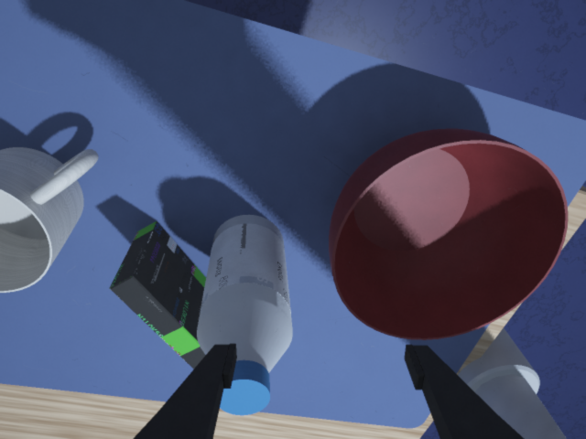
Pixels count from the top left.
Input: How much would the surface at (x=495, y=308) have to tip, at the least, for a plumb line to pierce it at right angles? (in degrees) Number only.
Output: 89
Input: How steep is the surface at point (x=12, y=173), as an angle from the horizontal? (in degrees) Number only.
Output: 87
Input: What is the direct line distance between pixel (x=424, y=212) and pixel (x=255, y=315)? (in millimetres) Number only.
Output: 181
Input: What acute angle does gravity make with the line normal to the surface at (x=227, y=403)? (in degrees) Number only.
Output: 0
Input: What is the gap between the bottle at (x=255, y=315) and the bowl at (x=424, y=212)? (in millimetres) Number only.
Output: 33
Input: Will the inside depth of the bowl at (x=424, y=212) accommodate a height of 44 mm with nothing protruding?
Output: Yes.
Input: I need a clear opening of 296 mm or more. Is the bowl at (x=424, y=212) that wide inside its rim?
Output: No.
